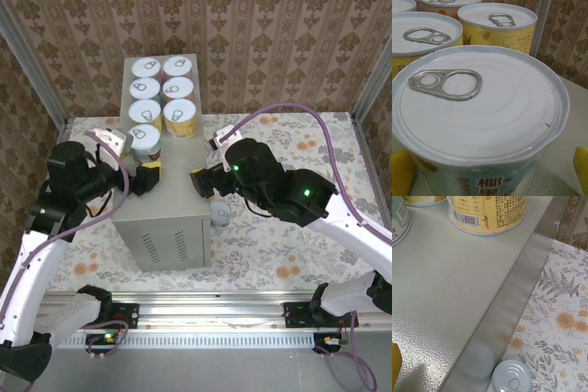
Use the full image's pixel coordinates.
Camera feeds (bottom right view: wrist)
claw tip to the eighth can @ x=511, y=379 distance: 30.9 centimeters
